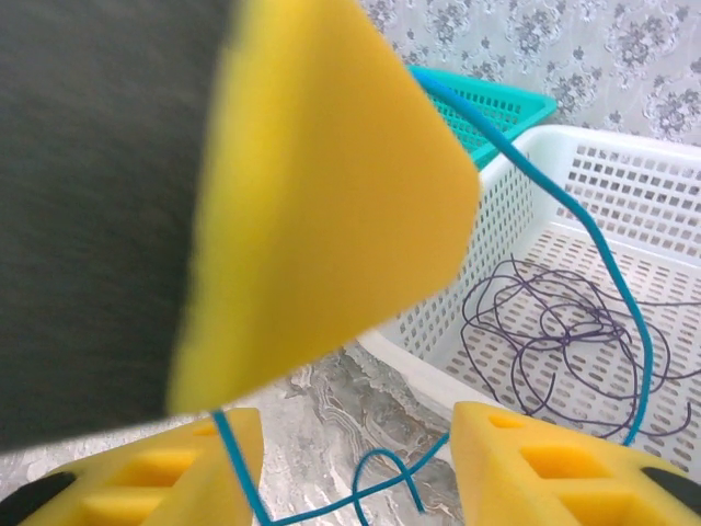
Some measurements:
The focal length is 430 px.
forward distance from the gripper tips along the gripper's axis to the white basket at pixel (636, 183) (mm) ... 339
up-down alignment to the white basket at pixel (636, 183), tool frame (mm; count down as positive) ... 34
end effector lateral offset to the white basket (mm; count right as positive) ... 280
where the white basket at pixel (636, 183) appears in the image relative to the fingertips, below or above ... above
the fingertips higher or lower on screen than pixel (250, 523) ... higher
